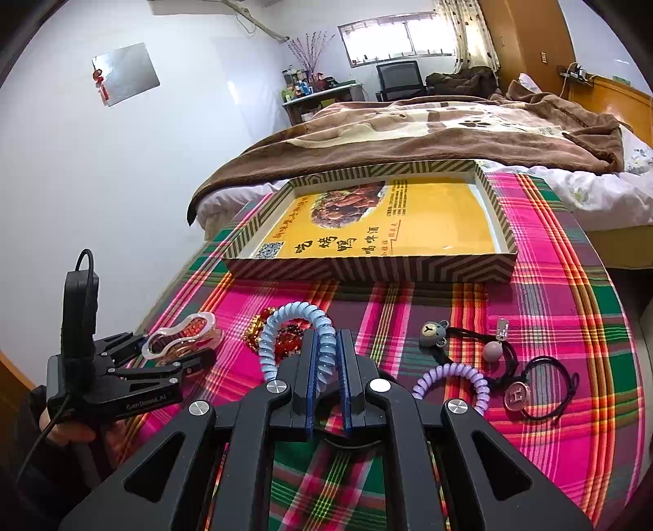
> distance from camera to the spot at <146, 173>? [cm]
105.6
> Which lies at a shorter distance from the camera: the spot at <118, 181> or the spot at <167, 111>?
spot at <118, 181>
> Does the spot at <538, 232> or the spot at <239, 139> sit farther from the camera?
spot at <239, 139>
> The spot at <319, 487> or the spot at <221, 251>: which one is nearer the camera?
spot at <319, 487>
